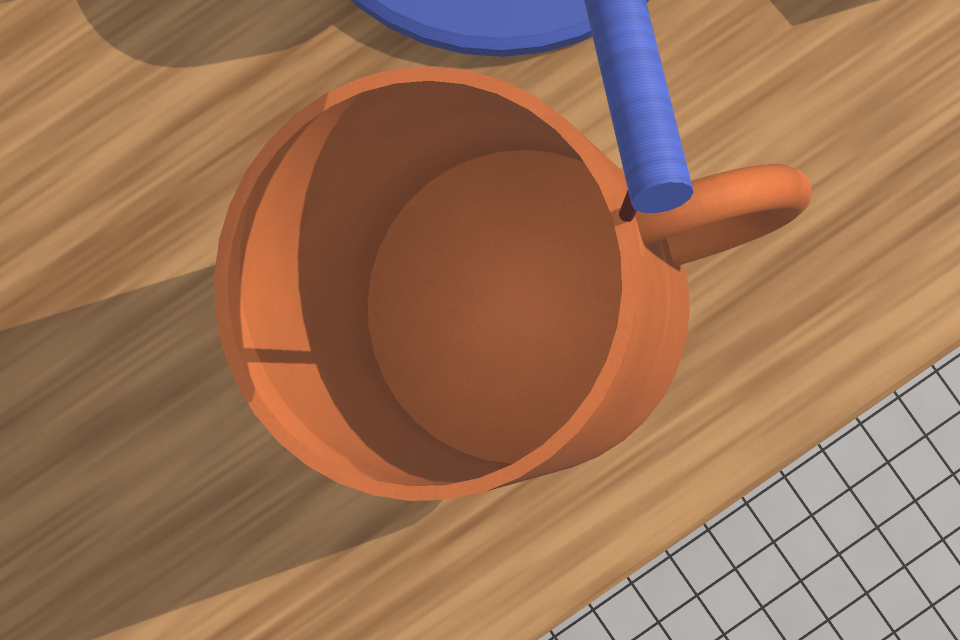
**The point at (700, 614) closer than 100 in to the lens?**
Yes

**Is the mug located at (460, 284) nearer to the point the photo was taken from than the point at (314, 432)?**
No

**For the point at (246, 511) and the point at (386, 74), which is farther from the camera?**
point at (246, 511)

**how far apart the mug located at (460, 284) and the point at (700, 614)
Report lengths in inches. Digits only.**
40.1

**Camera distance of the point at (662, 75) (inches)? Digits only.**
11.7

**Distance, the point at (299, 160) to the point at (314, 432) (inches)? Digits only.**
2.3

**Which is further off, the point at (299, 160) or the point at (673, 397)?**
point at (673, 397)

